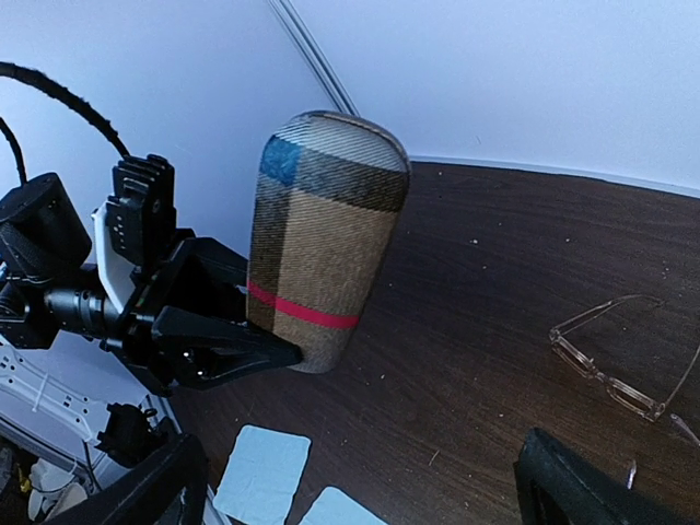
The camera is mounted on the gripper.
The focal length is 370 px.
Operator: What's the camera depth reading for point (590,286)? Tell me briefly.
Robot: 38.4 cm, roughly.
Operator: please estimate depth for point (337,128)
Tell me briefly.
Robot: About 13.4 cm.
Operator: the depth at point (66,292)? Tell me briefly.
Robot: I'd estimate 20.3 cm.
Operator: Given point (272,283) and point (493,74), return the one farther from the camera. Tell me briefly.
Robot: My answer is point (493,74).
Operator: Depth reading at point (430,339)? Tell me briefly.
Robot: Roughly 45.6 cm.
